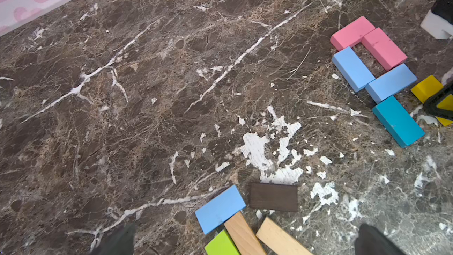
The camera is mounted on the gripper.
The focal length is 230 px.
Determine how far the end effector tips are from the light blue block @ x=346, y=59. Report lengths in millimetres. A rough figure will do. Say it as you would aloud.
three hundred seventeen millimetres
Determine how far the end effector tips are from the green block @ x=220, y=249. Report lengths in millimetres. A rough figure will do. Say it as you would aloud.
two hundred seventeen millimetres
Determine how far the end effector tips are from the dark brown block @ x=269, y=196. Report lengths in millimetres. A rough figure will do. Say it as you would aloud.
two hundred nine millimetres
